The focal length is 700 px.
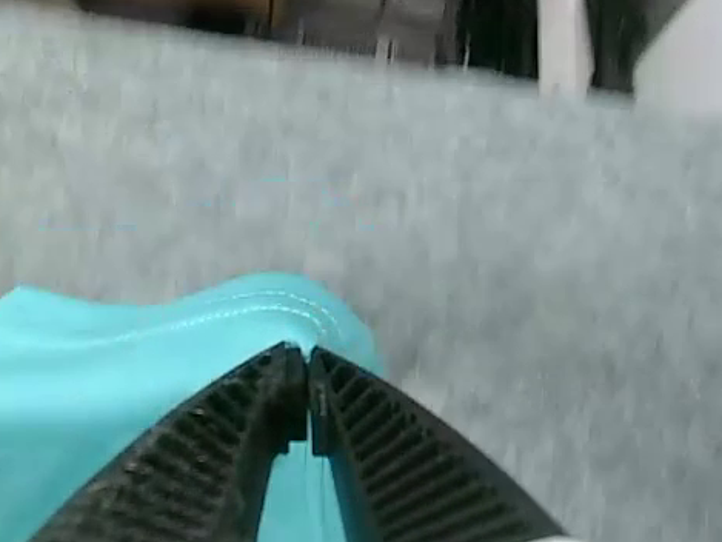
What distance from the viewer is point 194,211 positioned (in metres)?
0.290

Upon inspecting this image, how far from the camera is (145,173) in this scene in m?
0.294

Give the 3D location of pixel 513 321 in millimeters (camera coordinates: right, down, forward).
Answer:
(61, 20, 281)

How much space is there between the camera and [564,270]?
288mm

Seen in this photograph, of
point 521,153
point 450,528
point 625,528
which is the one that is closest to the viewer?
point 450,528

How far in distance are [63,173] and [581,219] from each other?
0.219 m

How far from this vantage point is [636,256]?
29.1cm

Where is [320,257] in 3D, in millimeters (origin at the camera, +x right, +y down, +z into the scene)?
(-16, -5, 286)

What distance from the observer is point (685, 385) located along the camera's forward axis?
10.89 inches

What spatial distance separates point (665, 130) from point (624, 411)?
0.413 feet

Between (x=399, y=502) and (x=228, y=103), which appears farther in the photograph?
(x=228, y=103)

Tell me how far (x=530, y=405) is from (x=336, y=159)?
0.128 metres

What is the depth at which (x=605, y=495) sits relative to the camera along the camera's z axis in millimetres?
264

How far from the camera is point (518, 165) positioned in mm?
302

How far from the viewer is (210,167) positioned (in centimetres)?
29.6

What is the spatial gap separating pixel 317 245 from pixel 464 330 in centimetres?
6.8

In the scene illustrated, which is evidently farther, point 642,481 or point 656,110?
point 656,110
